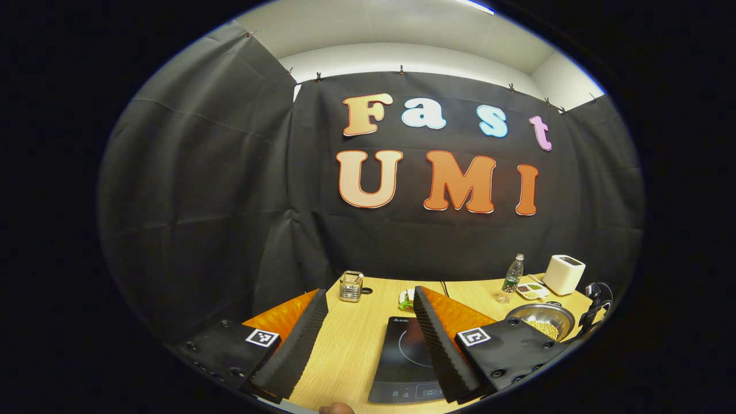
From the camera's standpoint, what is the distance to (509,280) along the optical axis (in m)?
0.47

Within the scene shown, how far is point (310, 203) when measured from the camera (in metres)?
0.86

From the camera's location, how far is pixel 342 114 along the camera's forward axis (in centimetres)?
86.1

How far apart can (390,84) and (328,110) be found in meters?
0.40

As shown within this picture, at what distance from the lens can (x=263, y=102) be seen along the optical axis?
636mm

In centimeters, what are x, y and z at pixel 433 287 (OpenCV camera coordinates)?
(27.9, 38.3, 67.4)

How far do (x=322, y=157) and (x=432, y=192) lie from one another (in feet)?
1.86

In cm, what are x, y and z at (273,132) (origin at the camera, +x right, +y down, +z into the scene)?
(-46.0, -42.3, 73.5)

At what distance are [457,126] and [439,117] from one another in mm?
106

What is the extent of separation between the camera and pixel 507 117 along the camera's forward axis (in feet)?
2.19

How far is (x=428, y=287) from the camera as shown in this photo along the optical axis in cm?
68.0

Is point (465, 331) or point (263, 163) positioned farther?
point (263, 163)

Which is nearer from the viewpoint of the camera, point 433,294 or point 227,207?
point 433,294

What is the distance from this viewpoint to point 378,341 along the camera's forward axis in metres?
0.35

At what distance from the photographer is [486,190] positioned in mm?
709

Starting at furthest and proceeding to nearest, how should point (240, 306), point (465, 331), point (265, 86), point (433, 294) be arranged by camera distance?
point (265, 86) > point (240, 306) > point (433, 294) > point (465, 331)

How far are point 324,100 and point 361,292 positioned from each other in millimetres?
1153

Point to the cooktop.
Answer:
(403, 356)
